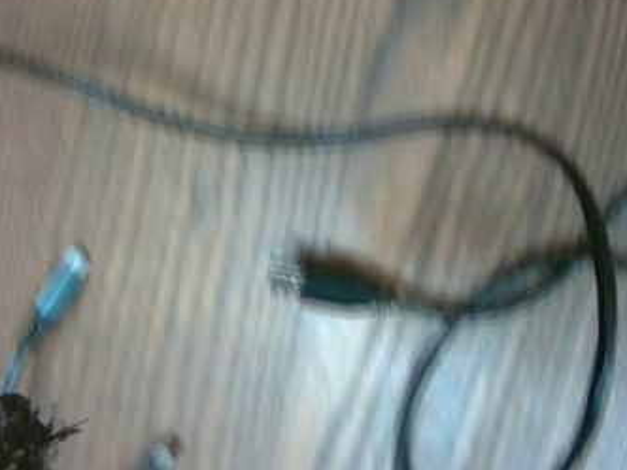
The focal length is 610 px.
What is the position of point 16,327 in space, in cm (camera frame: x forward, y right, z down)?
(28.4, -13.2, 4.1)

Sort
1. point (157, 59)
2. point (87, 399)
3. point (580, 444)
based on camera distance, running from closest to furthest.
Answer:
point (580, 444) < point (157, 59) < point (87, 399)

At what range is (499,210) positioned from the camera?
0.232 metres

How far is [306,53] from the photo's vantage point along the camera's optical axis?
0.244m

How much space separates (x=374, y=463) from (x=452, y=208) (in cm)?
10.8

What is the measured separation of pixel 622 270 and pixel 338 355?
0.115 metres

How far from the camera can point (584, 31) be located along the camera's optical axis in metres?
0.220

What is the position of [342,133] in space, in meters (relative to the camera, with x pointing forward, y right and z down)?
(0.243, 0.012, -0.041)

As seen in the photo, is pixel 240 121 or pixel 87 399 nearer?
pixel 240 121

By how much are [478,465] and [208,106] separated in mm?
181

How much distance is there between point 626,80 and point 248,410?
199mm

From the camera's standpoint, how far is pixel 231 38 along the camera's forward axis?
0.822ft

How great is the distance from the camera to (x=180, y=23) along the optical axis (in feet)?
0.836

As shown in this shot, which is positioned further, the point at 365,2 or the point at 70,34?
the point at 70,34

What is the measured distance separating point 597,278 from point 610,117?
6.1cm

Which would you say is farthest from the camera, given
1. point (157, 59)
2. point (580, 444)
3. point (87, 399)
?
point (87, 399)

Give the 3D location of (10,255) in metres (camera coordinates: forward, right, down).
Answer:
(0.281, -0.134, 0.009)

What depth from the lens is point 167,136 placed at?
260 mm

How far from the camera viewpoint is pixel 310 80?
0.245m

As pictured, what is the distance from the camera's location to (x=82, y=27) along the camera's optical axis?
0.265 metres

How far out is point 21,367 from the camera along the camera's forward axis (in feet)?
0.934

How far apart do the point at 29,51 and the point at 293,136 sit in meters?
0.125

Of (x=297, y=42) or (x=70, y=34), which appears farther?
(x=70, y=34)
